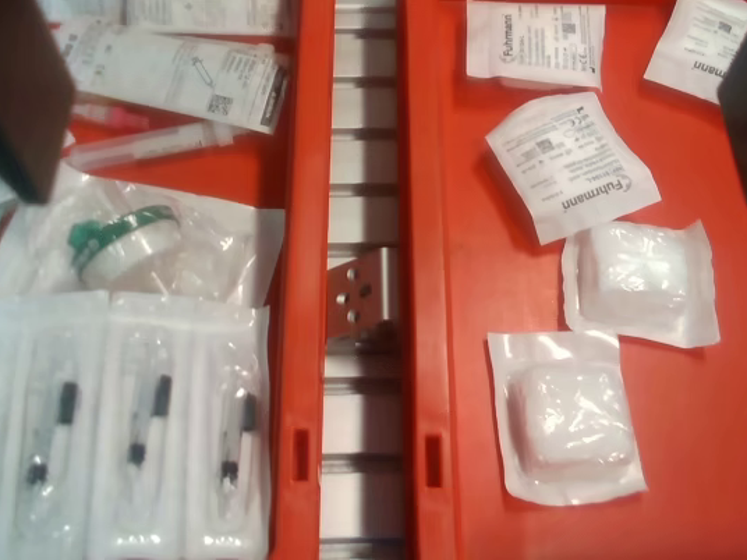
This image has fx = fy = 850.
A gripper closing on the small white puffy bandage packet @ (569, 163) needs an opening of about 6.8 centimetres.
